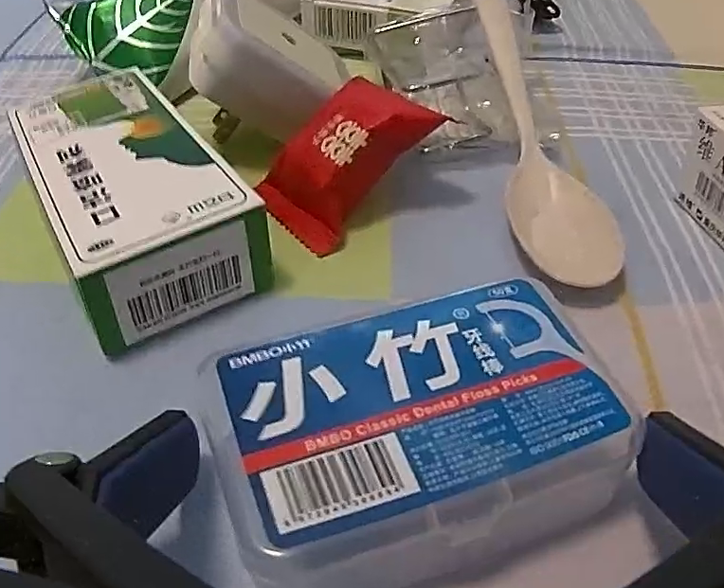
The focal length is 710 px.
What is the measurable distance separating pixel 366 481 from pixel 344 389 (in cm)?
2.1

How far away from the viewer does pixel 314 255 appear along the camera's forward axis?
0.732 ft

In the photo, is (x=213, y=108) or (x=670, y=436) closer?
(x=670, y=436)

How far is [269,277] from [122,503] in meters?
0.104

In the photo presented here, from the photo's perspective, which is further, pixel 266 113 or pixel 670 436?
pixel 266 113

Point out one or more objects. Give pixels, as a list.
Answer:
- blue-labelled clear plastic floss case (424, 413)

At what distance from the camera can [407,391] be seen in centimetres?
13.7

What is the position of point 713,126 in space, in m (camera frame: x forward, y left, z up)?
(0.211, -0.117, 0.055)

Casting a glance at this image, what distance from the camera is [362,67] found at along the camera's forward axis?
0.325m

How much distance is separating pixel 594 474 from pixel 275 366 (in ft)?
0.222

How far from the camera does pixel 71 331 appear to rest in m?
0.200

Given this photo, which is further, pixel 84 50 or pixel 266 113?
pixel 84 50

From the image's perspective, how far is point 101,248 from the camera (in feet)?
0.586

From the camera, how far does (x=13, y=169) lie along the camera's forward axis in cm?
26.7

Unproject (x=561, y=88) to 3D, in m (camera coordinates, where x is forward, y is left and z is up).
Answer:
(0.304, -0.090, 0.094)

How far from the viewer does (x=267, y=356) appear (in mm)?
144

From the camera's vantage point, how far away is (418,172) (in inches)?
10.05

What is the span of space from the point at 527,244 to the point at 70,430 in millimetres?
144
